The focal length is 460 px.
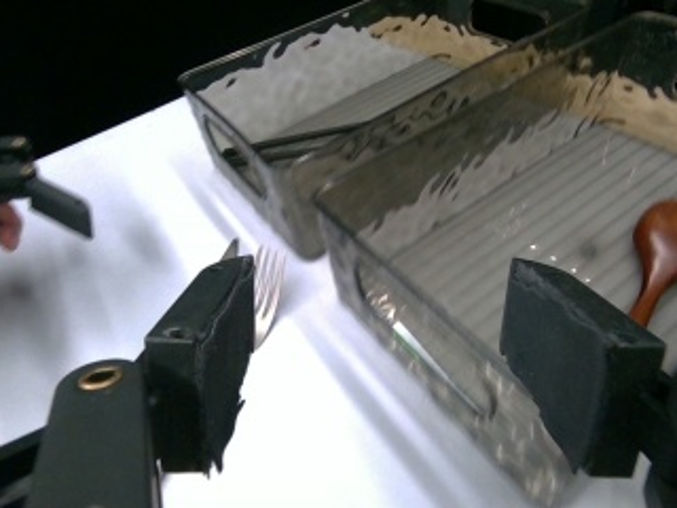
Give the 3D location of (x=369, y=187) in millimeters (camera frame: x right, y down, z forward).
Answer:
(16, -35, 240)

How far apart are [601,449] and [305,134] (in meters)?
0.34

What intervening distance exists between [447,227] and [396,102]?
0.530ft

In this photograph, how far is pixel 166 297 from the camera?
11.53 inches

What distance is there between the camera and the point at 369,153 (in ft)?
0.87

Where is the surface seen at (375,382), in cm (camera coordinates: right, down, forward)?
(1.9, 6.4, 23.1)

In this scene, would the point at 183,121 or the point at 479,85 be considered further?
the point at 183,121

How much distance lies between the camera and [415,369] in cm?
21.8

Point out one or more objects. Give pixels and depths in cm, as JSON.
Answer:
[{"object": "brown wooden spoon", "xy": [673, 248], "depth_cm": 24.4}]

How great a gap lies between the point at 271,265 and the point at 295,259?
16 mm

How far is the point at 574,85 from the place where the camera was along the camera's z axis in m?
0.30

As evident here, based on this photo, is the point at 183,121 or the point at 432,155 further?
the point at 183,121

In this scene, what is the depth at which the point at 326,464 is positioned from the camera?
0.21 meters

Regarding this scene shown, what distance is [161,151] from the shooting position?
16.41 inches

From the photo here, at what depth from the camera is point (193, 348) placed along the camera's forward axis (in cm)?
6.6

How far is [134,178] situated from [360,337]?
26.1cm

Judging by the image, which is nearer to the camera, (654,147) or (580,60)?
(580,60)

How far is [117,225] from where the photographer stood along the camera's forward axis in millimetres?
353
